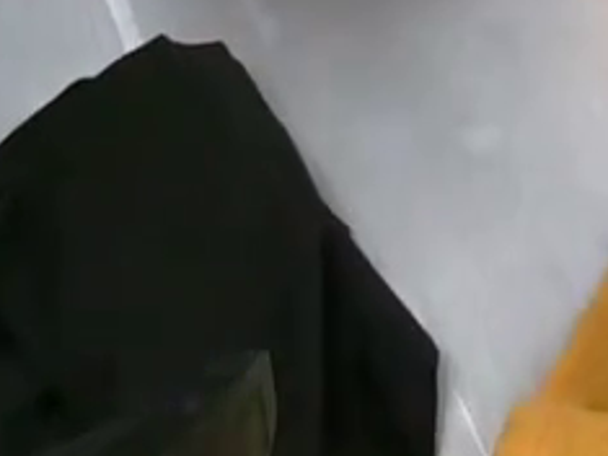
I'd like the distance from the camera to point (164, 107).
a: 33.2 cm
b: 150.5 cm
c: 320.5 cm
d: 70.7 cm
a

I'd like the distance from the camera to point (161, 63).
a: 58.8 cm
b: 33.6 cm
b

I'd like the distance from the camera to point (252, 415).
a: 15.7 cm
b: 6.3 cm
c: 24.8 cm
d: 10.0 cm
d

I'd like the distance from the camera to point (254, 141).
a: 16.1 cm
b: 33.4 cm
b

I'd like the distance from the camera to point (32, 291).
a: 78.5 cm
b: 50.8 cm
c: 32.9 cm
c

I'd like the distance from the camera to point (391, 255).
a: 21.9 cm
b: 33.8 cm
b

